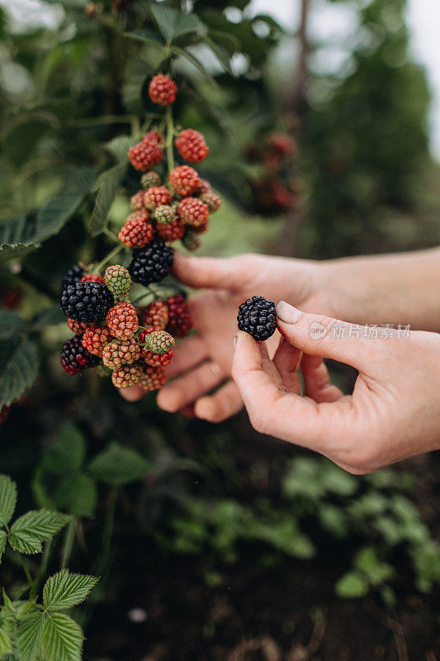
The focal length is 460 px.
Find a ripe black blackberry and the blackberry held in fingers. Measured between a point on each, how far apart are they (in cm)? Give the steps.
Ripe black blackberry: pixel (87, 301), depth ≈ 18.5 cm
Blackberry held in fingers: pixel (257, 317), depth ≈ 20.5 cm
Gap across the image ≈ 7.1 cm
Depth gap = 20.5 - 18.5 = 2.0 cm
Distance = √(gap across the image² + depth gap²) = √(7.1² + 2.0²) = 7.4 cm
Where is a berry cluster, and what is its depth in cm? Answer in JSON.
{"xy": [148, 263], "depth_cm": 20.4}
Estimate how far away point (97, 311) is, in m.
0.187
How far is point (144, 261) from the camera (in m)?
0.203
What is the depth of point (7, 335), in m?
0.244
